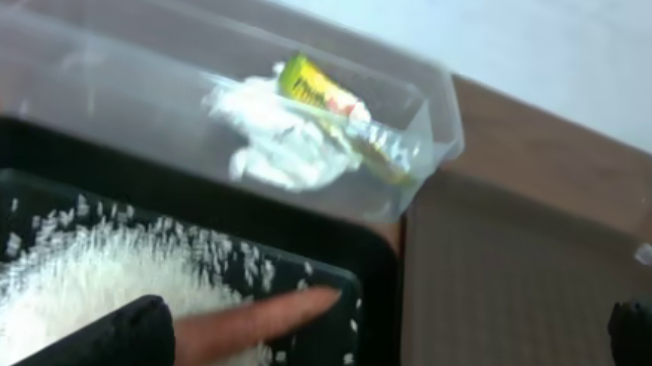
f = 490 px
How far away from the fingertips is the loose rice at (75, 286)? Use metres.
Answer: 0.242
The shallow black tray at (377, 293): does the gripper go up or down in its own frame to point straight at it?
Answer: down
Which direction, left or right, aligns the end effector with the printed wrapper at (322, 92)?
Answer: left
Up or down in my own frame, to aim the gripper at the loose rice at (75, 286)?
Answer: down
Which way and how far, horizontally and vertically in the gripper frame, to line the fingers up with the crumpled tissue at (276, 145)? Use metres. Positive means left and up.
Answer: [+0.080, -0.070]
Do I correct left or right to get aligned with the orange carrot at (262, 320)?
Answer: left
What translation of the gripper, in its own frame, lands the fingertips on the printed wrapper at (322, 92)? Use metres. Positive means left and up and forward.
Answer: [+0.059, -0.062, +0.316]
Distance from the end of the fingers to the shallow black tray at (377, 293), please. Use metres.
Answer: 0.233
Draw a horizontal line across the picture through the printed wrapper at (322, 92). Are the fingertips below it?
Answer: yes
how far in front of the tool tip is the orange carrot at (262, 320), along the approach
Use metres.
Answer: 0.131
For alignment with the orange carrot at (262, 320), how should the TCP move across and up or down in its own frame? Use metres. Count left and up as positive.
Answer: [+0.072, -0.132]
